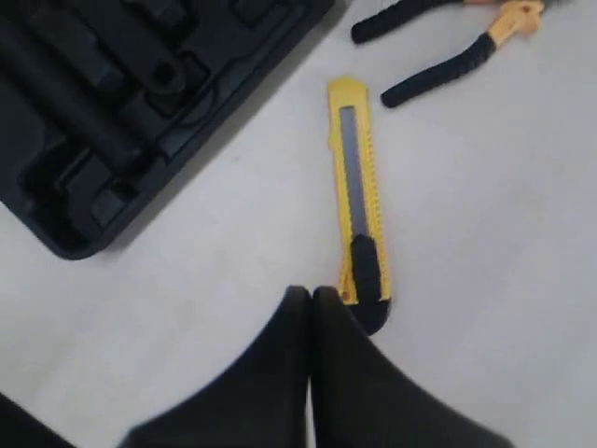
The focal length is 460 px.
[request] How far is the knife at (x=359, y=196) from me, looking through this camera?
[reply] Looks like 10.7 inches.
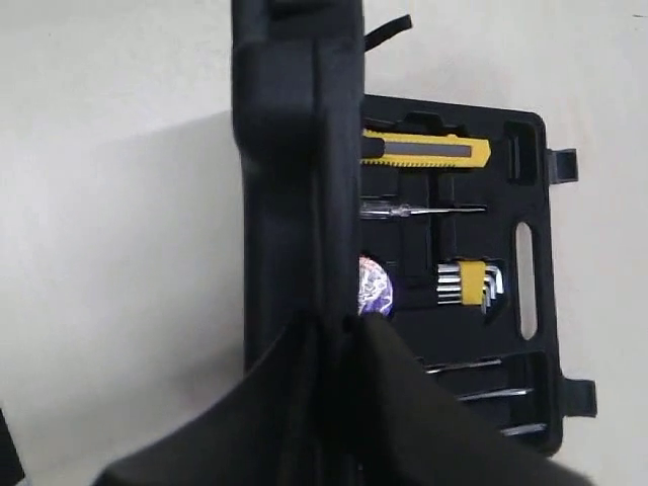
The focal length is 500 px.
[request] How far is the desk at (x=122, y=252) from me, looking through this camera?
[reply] Looks like 12.5 inches.
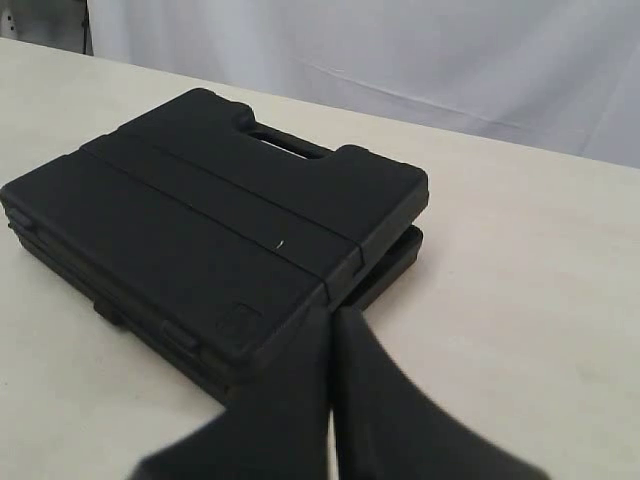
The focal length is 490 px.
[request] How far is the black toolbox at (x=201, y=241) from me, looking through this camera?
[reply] Looks like 13.3 inches.
